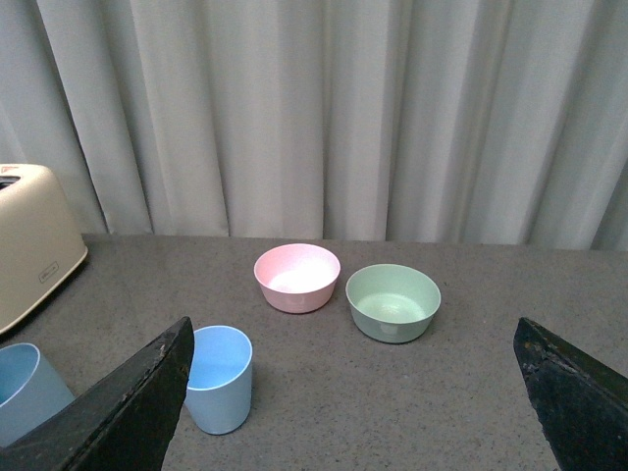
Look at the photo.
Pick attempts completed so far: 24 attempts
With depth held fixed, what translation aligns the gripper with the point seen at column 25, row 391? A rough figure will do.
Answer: left 10 in; down 8 in
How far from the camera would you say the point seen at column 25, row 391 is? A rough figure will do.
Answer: 12 in
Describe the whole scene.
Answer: A dark grey speckled surface holds a pink bowl, a pale green bowl and two light blue cups, one standing upright and one tipped on its side. A cream-coloured appliance that looks like a toaster sits at the left edge, and a pale grey curtain hangs behind everything. Two dark gripper fingers reach in from the lower left and lower right.
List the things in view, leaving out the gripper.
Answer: Two bowls, two cups, a cream toaster-like appliance, a table, a curtain
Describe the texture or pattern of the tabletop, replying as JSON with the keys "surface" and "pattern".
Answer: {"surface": "tabletop", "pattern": "fine speckles"}
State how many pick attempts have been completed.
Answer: 24 attempts have been completed so far.
